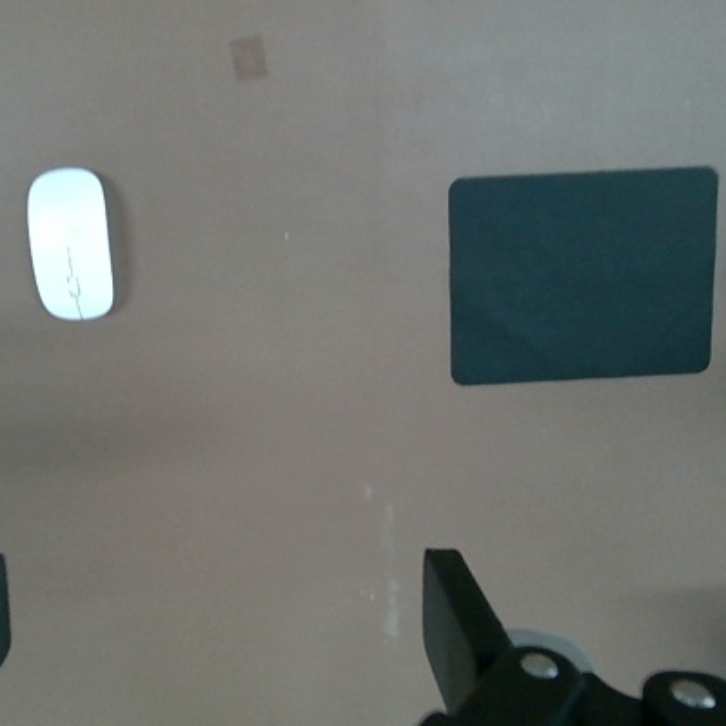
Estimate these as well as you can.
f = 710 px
Work out how far left or right the white mouse located at [66, 198] is from the claw. Give it in cm. A rough figure will do. Tell me briefly.
=> From here, 14cm to the left.
how far do I still have to push forward to be even with the white mouse located at [66, 198]
Give it in cm. A rough figure will do. Tell me briefly.
=> Estimated 36cm.
